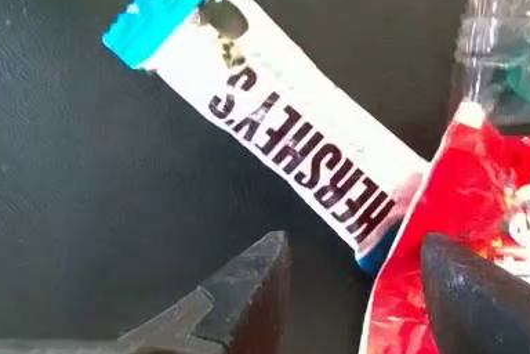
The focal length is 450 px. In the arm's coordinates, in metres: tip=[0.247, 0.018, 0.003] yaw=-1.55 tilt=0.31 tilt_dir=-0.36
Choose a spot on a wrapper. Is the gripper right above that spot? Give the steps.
Wrapper: at (195, 35)
Going straight down, the gripper lands at: (355, 250)
Offset right in the image ≈ -0.039 m
Offset up in the image ≈ 0.053 m
Image right, in the arm's axes = (cos(yaw), sin(yaw)) = (cos(-1.55), sin(-1.55)) = (0.021, -1.000)
Image up, in the arm's axes = (-sin(yaw), cos(yaw)) = (1.000, 0.021)
Move = offset right × image right + offset up × image up = -0.039 × (0.021, -1.000) + 0.053 × (1.000, 0.021) = (0.052, 0.040) m
Goal = tip + move = (0.247, 0.018) + (0.052, 0.040) = (0.299, 0.058) m
Length of the move = √(0.052² + 0.040²) = 0.066 m
Lined up (within 0.02 m)? 0.066 ≥ 0.02, so no
